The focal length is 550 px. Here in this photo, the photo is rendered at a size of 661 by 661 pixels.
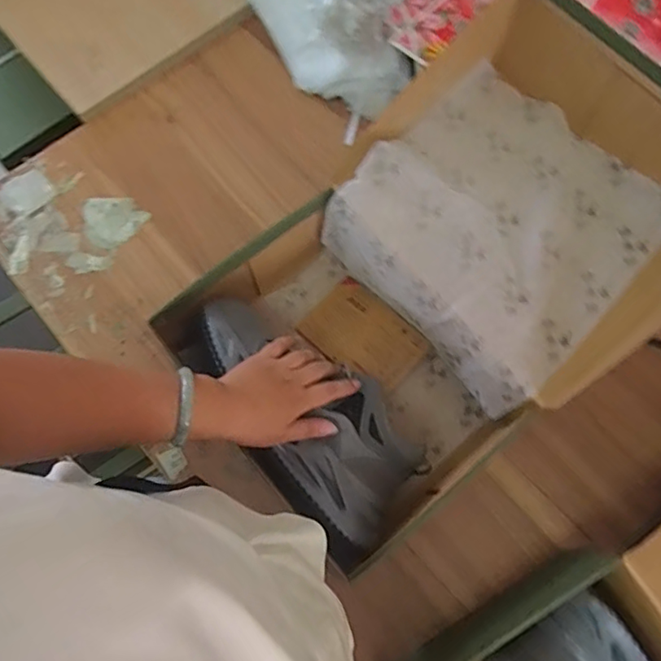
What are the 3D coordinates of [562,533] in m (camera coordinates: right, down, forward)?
(0.258, 0.225, 0.612)

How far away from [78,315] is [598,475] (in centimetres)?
65.8

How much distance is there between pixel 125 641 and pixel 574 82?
62.1 centimetres

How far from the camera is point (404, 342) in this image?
2.205 ft

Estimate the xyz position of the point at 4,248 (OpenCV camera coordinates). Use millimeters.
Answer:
(-429, -108, 725)

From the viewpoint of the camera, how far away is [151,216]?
0.749m

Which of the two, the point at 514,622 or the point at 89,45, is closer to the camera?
the point at 514,622

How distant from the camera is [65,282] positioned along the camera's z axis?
71.5cm

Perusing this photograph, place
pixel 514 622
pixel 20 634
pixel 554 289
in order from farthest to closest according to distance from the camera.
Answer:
pixel 554 289 > pixel 514 622 > pixel 20 634

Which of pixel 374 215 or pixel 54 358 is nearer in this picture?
pixel 54 358

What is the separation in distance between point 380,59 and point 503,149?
26.1 centimetres

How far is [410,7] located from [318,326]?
466 mm

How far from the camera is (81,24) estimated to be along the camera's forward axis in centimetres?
105.9

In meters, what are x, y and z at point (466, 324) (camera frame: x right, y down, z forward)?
(0.137, -0.006, 0.553)

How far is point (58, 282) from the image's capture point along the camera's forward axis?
2.342ft

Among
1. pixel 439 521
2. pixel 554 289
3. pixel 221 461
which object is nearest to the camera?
pixel 554 289

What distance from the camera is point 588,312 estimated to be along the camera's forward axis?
0.561m

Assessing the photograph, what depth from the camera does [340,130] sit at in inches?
31.54

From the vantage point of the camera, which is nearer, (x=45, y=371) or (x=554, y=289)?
(x=45, y=371)

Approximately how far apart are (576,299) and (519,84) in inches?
9.92

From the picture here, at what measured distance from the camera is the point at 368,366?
67.3cm

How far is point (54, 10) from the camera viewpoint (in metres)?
1.023

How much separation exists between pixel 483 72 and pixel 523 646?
0.601 meters
